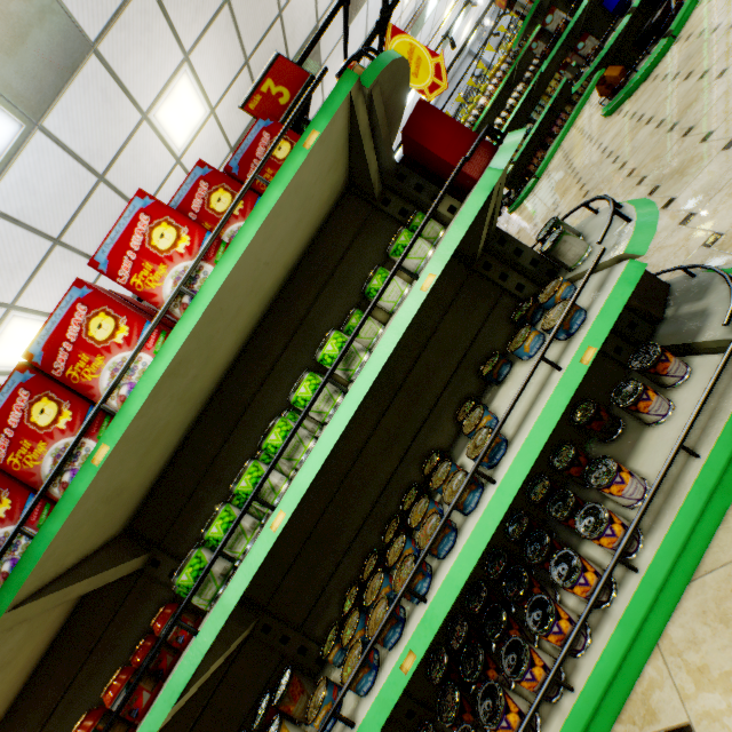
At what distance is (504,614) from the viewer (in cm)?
150

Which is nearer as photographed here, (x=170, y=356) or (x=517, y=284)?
(x=170, y=356)

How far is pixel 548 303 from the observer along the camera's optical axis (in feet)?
5.14

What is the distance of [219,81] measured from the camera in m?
5.03

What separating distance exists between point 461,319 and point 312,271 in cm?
79

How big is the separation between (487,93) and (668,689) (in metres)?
10.9

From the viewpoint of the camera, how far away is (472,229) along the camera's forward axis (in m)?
1.57

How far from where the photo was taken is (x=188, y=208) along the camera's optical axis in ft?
4.71

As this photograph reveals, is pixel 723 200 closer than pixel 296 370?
No

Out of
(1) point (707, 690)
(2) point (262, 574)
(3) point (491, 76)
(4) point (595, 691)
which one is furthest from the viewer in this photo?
(3) point (491, 76)

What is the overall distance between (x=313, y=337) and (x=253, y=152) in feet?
2.85

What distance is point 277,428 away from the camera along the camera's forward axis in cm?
127

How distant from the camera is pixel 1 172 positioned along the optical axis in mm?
3314

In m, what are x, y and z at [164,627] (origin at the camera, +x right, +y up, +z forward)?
(-0.86, -1.11, 1.55)

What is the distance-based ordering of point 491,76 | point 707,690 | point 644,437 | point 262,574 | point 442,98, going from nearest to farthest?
point 707,690 → point 644,437 → point 262,574 → point 491,76 → point 442,98

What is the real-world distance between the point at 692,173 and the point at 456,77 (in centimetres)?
2186

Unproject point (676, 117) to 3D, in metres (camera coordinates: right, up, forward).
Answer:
(3.00, 2.40, 3.54)

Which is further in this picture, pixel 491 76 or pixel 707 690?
pixel 491 76

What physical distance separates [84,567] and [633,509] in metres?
2.15

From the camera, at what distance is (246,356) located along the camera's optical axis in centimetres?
179

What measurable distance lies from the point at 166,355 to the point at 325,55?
27.6ft

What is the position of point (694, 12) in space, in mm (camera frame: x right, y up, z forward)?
(4418, 4757, 4918)

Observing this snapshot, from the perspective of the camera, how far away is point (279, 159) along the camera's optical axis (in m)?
1.64
